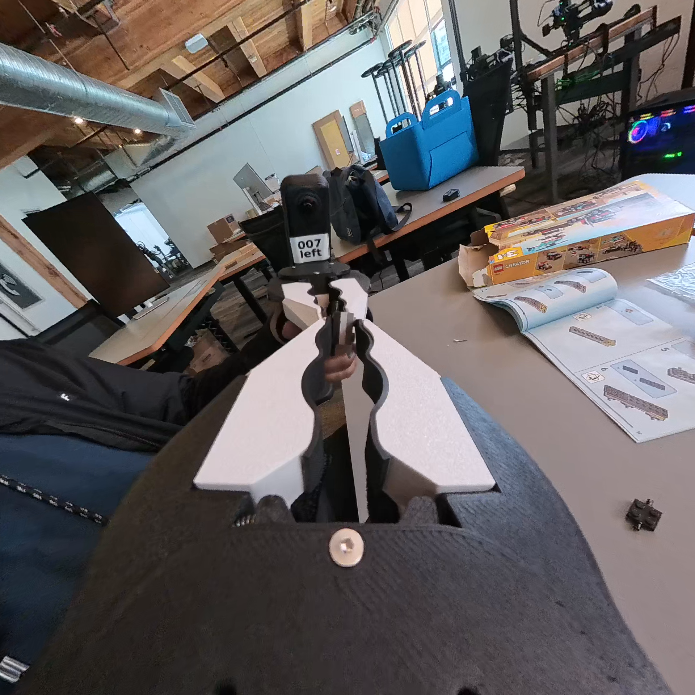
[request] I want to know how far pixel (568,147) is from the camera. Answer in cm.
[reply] Its depth is about 225.8 cm.
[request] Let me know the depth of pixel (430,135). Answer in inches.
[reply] I'd estimate 49.7 in.
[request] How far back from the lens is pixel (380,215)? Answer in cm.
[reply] It's roughly 104.4 cm from the lens.
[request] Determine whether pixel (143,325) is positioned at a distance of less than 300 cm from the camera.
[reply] Yes.
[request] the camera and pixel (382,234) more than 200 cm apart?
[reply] No.
